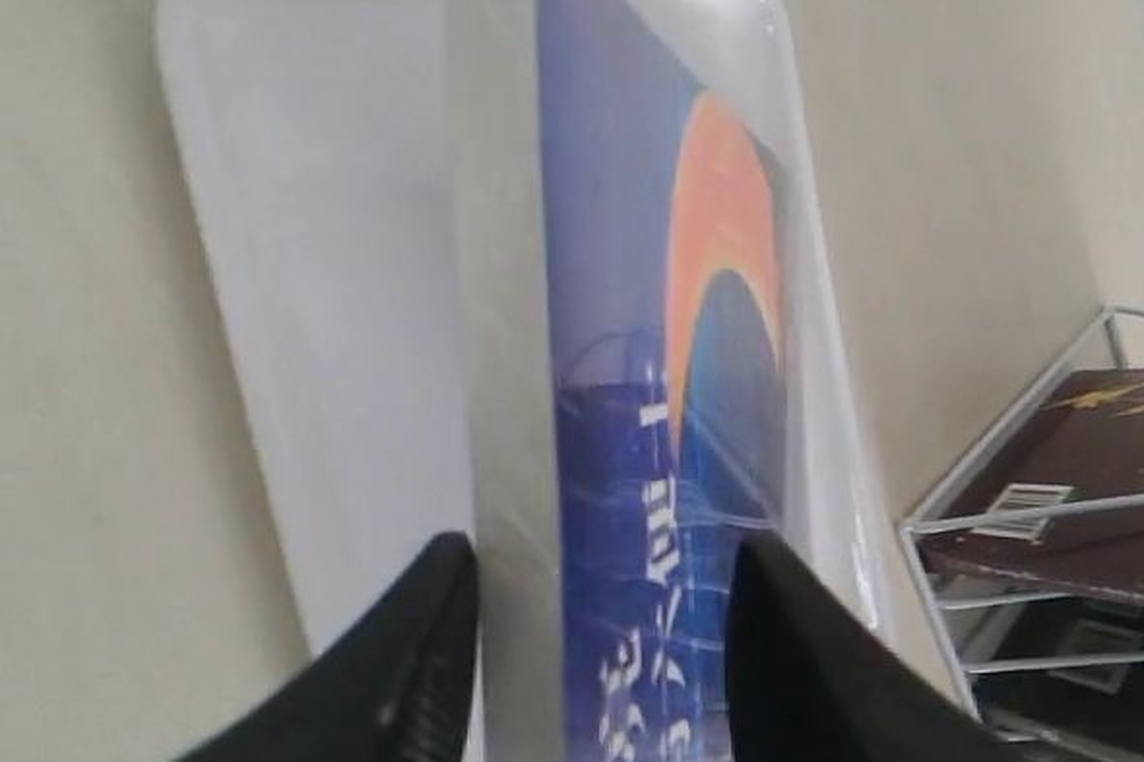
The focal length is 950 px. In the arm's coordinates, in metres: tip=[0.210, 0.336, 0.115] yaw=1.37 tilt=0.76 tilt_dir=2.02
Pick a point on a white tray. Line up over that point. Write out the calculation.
White tray: at (313, 272)
Where the gripper would land: (275, 511)
Gap right in the picture ≈ 0.006 m
Gap up in the picture ≈ 0.055 m
Picture right, in the arm's axes = (cos(yaw), sin(yaw)) = (cos(1.37), sin(1.37)) = (0.199, 0.980)
Picture up, in the arm's axes = (-sin(yaw), cos(yaw)) = (-0.980, 0.199)
Move = gap right × picture right + gap up × picture up = 0.006 × (0.199, 0.980) + 0.055 × (-0.980, 0.199) = (-0.053, 0.017) m
Target = tip + move = (0.210, 0.336) + (-0.053, 0.017) = (0.157, 0.353) m
Distance to move = √((-0.053)² + 0.017²) = 0.056 m
Lined up already (within 0.02 m)? 0.056 ≥ 0.02, so no
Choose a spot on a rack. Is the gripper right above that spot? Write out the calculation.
Rack: at (1086, 507)
Where the gripper would land: (275, 511)
Gap right in the picture ≈ 0.261 m
Gap up in the picture ≈ -0.005 m
Picture right, in the arm's axes = (cos(yaw), sin(yaw)) = (cos(1.37), sin(1.37)) = (0.199, 0.980)
Picture up, in the arm's axes = (-sin(yaw), cos(yaw)) = (-0.980, 0.199)
Move = gap right × picture right + gap up × picture up = 0.261 × (0.199, 0.980) + (-0.005) × (-0.980, 0.199) = (0.057, 0.255) m
Target = tip + move = (0.210, 0.336) + (0.057, 0.255) = (0.267, 0.591) m
Distance to move = √(0.057² + 0.255²) = 0.261 m
Lined up (within 0.02 m)? 0.261 ≥ 0.02, so no
